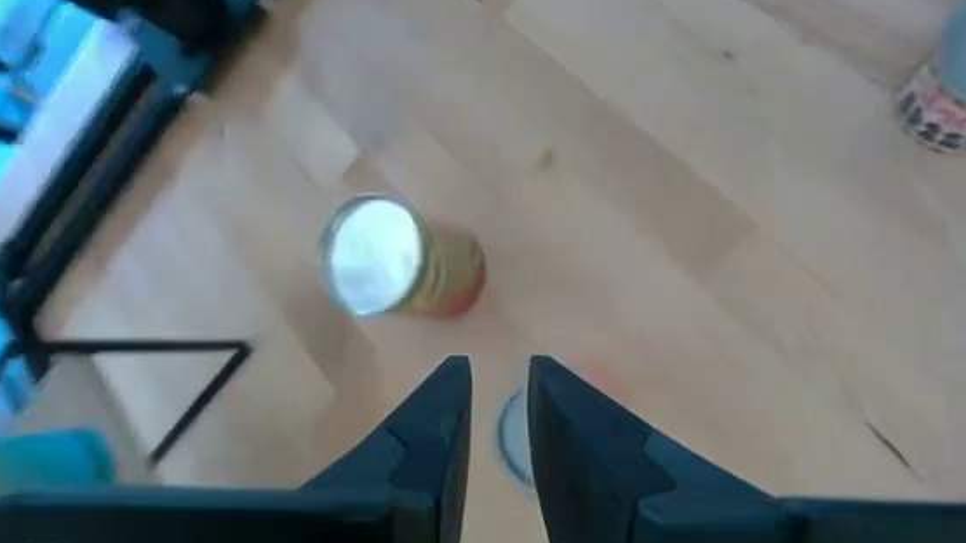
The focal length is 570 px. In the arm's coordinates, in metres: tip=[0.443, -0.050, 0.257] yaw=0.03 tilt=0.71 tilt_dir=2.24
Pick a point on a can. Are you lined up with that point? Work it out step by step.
Can: at (402, 260)
Where the gripper would land, going straight down: (660, 390)
Offset right in the picture ~ -0.112 m
Offset up in the picture ~ 0.068 m
Picture right, in the arm's axes = (cos(yaw), sin(yaw)) = (cos(0.03), sin(0.03)) = (1.000, 0.030)
Picture up, in the arm's axes = (-sin(yaw), cos(yaw)) = (-0.030, 1.000)
Move = offset right * picture right + offset up * picture up = -0.112 * (1.000, 0.030) + 0.068 * (-0.030, 1.000) = (-0.114, 0.065) m
Target = tip + move = (0.443, -0.050) + (-0.114, 0.065) = (0.329, 0.015) m
Length of the move = sqrt((-0.114)**2 + 0.065**2) = 0.131 m
Lined up (within 0.02 m)? 0.131 >= 0.02, so no
